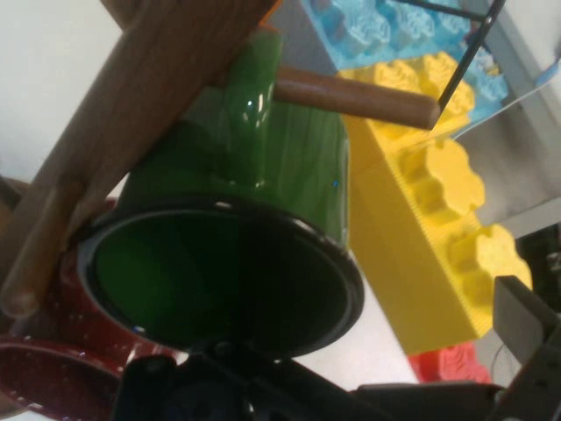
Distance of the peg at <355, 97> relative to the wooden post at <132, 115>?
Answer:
6.5 centimeters
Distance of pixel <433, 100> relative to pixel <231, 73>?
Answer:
5.6 centimeters
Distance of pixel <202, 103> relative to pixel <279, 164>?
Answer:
3.1 centimeters
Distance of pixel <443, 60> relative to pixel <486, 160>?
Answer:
123.8 centimeters
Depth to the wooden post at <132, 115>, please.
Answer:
15.7 centimeters
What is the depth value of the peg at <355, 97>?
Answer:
14.5 centimeters
